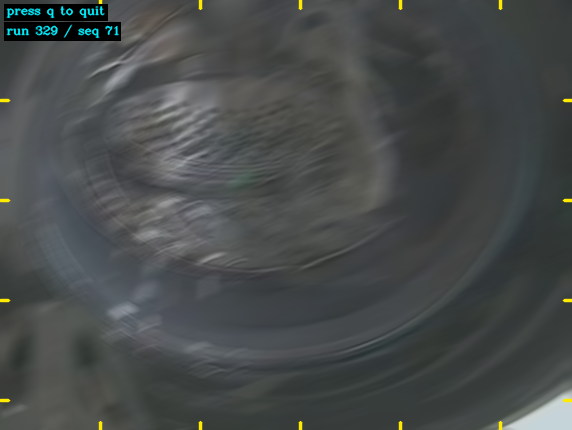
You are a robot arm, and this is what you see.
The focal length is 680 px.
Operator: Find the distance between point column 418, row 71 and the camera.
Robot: 43.0 centimetres
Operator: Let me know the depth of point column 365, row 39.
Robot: 41.7 centimetres
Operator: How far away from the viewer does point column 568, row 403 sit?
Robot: 57.2 centimetres
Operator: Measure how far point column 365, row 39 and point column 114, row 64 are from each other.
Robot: 14.3 centimetres
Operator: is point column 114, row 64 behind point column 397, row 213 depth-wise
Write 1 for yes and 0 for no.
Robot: 0
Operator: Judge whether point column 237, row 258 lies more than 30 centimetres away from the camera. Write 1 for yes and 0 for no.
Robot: 1
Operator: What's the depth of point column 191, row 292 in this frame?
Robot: 50.9 centimetres
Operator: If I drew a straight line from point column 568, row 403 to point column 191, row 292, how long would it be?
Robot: 28.5 centimetres
